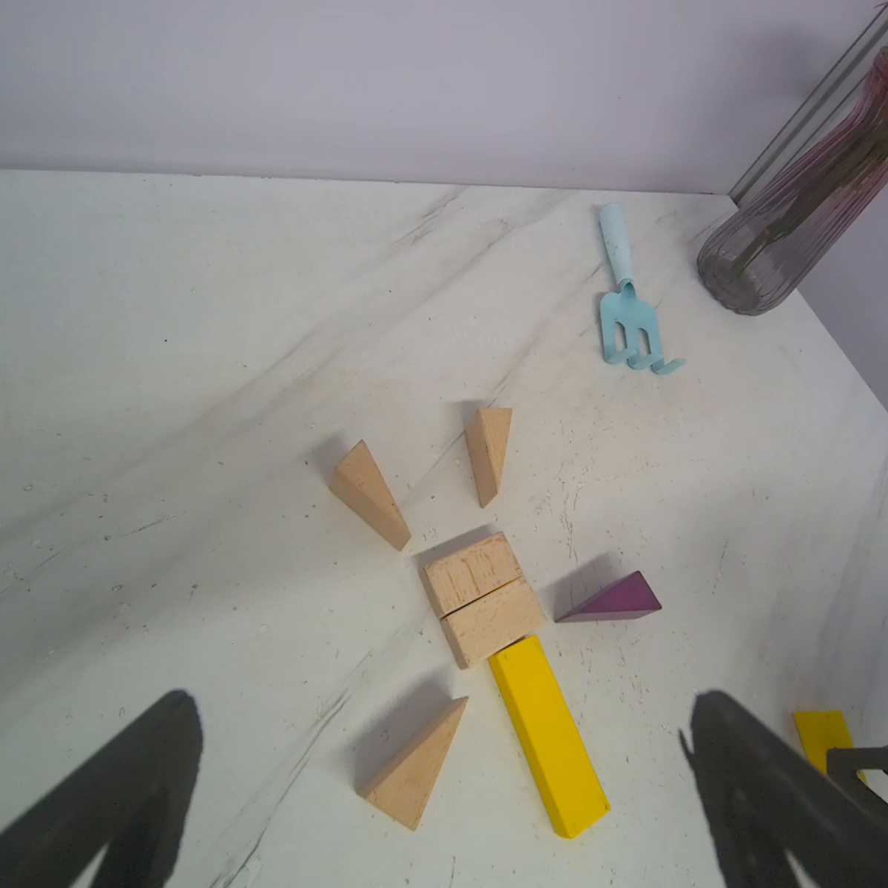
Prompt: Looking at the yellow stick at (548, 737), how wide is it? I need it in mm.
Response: about 33 millimeters

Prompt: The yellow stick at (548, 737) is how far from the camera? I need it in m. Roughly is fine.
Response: about 0.28 meters

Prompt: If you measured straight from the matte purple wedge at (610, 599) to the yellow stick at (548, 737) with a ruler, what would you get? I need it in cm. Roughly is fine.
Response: about 9 centimeters

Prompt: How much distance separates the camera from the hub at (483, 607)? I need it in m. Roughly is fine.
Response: about 0.30 meters

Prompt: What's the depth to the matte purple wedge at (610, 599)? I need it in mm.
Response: about 316 millimeters

